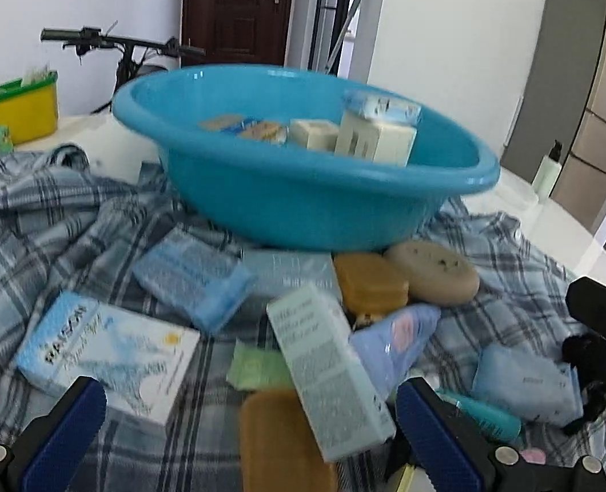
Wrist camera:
Question: Where along the depth axis is the spot at 507,365, counting from the camera (inches)? Digits only.
Answer: 7.5

Question: Where along the depth axis is the pale green box located at 326,367, counting from the camera (inches)? Digits only.
Answer: 5.6

Question: Where along the depth axis is the yellow tub located at 18,107, counting from the camera (inches)? Digits only.
Answer: 13.3

Question: Where along the depth axis is the blue plastic basin located at 309,201, counting from the camera (inches)? Digits only.
Answer: 8.3

Question: Where along the depth axis is the plaid shirt located at 35,258, counting from the camera (inches)? Digits only.
Answer: 6.8

